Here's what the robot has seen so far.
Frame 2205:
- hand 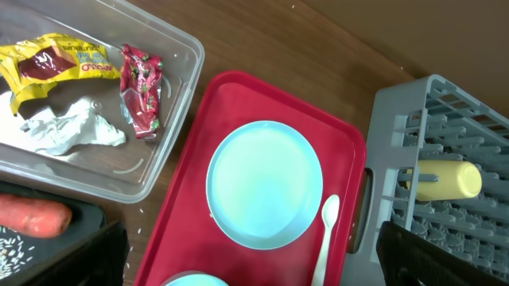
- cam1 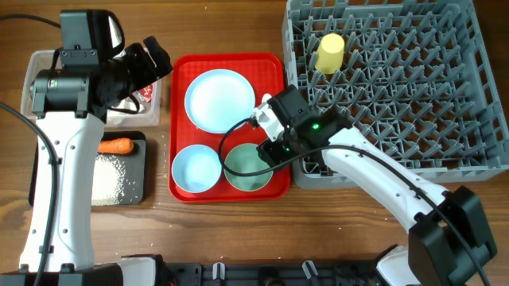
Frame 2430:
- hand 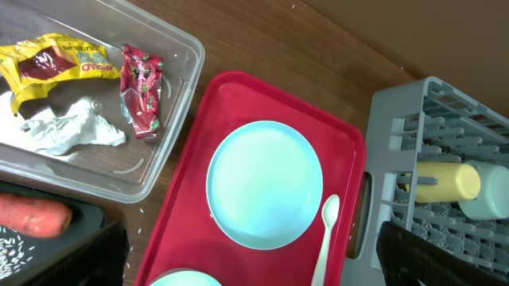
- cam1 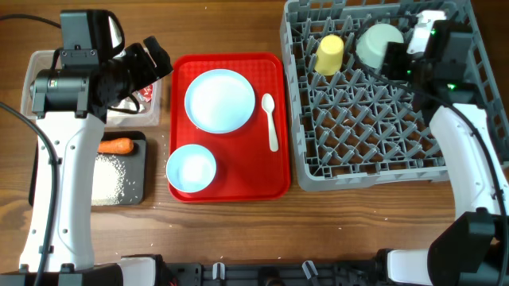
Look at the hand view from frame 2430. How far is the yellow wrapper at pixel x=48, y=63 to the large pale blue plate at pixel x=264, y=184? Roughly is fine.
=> Best guess: 0.30 m.
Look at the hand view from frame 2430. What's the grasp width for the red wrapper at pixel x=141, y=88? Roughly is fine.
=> Probably around 0.05 m.
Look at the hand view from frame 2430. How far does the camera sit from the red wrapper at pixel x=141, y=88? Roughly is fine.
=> Estimated at 0.33 m.
